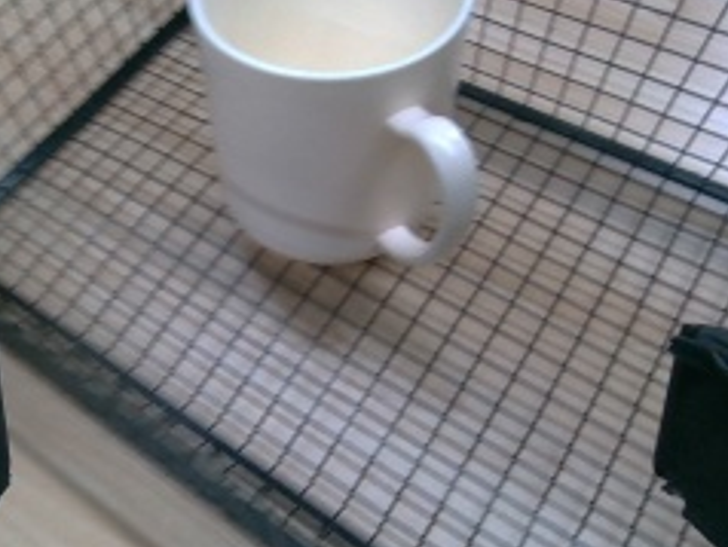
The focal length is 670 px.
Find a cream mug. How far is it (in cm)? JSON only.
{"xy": [334, 90], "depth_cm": 17.2}
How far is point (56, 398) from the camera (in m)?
0.250
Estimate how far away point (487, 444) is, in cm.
22.1
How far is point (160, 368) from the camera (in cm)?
24.9
